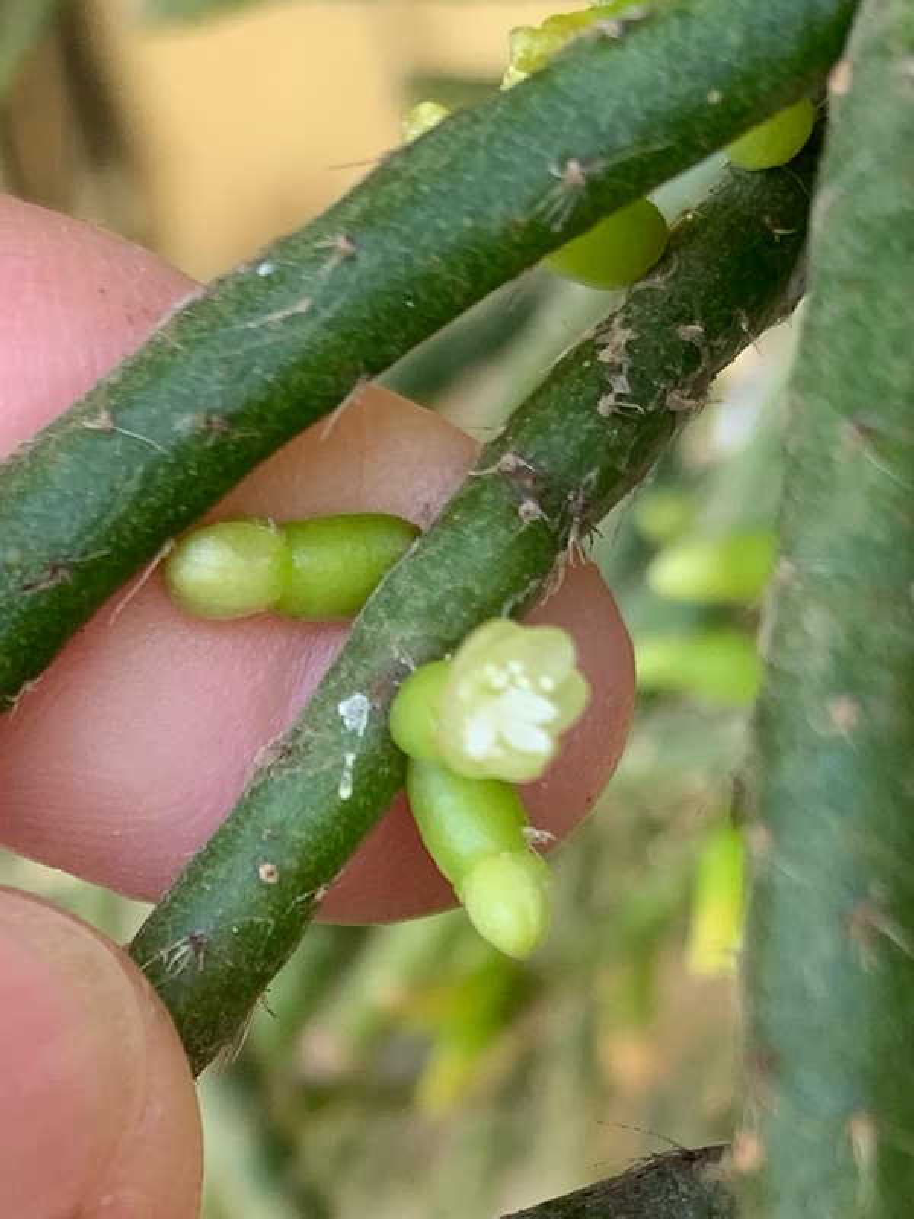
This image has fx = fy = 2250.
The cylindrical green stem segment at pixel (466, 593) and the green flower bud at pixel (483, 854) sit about 1 cm from each other.
